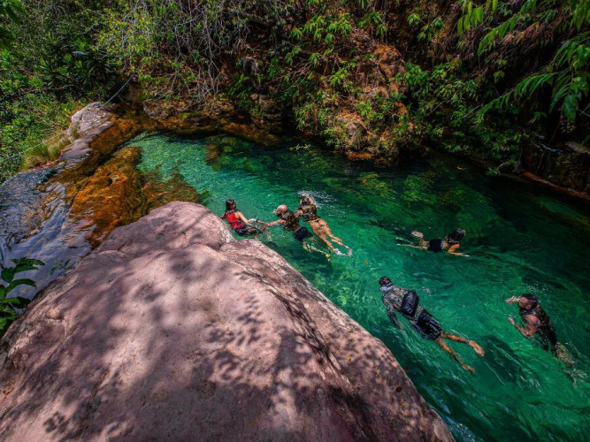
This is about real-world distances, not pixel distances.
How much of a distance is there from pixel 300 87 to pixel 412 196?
6614mm

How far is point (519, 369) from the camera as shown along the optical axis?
4.06m

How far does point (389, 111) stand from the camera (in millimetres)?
9788

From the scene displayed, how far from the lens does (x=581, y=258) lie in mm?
6090

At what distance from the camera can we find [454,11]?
8.89m

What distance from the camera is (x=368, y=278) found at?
19.2 feet

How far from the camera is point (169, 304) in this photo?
2.58 meters

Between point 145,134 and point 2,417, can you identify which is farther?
point 145,134

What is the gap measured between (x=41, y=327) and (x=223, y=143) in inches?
385

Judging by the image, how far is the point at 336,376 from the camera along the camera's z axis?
7.57 feet

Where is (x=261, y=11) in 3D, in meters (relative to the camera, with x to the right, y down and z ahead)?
(-1.35, -8.53, 10.48)

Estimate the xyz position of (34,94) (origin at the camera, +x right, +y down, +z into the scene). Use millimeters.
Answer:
(-12183, -5932, 12350)

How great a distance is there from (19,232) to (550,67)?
8683 millimetres

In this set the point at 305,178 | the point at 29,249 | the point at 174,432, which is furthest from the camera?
the point at 305,178

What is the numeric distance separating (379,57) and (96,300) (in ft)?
38.7

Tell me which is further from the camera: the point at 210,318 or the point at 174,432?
the point at 210,318

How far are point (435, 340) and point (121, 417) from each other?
446 centimetres

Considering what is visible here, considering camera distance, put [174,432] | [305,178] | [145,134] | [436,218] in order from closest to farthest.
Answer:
[174,432]
[436,218]
[305,178]
[145,134]

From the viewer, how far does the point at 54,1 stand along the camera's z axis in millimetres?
13401

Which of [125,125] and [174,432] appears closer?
[174,432]

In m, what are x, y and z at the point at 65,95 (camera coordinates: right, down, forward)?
(-11.39, -6.21, 13.06)

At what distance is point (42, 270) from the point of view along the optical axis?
15.1ft

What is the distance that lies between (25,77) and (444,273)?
18.1m
